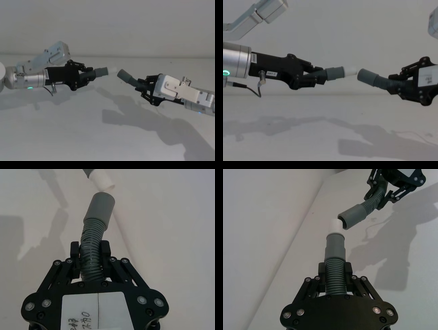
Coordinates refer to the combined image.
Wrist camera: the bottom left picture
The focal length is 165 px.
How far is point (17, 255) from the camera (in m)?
0.241
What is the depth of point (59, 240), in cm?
29.3
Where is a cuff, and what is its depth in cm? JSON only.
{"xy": [100, 206], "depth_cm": 17.9}
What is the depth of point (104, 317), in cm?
9.5
